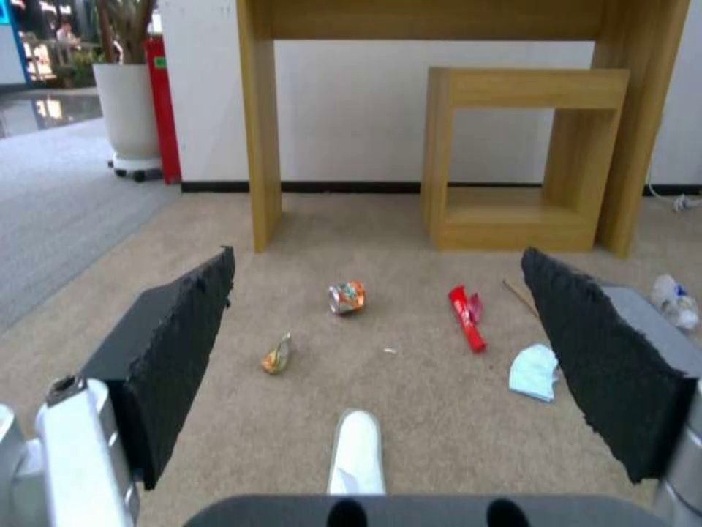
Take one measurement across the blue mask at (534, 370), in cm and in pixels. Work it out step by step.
Actual span ≈ 11.5 cm
Endpoints: (529, 396), (540, 343)
Span in pixels = √((540 - 529)² + (396 - 343)²) = 54 px
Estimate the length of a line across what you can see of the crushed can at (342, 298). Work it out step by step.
Actual span ≈ 10.2 cm
Endpoints: (329, 301), (365, 295)
Span in pixels = √((365 - 329)² + (301 - 295)²) = 36 px
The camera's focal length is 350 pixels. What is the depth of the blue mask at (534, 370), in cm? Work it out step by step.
Depth = focal length × actual span / span in pixels = 350 × 11.5 / 54 = 74.5 cm
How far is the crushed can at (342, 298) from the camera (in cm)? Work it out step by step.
Depth = focal length × actual span / span in pixels = 350 × 10.2 / 36 = 99.2 cm
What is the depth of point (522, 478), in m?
0.596
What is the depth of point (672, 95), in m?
1.704
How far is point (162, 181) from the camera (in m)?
2.020
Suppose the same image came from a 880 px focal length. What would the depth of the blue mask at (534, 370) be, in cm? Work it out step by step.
Depth = focal length × actual span / span in pixels = 880 × 11.5 / 54 = 187.4 cm
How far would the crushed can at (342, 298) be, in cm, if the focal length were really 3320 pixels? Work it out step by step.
Depth = focal length × actual span / span in pixels = 3320 × 10.2 / 36 = 940.7 cm
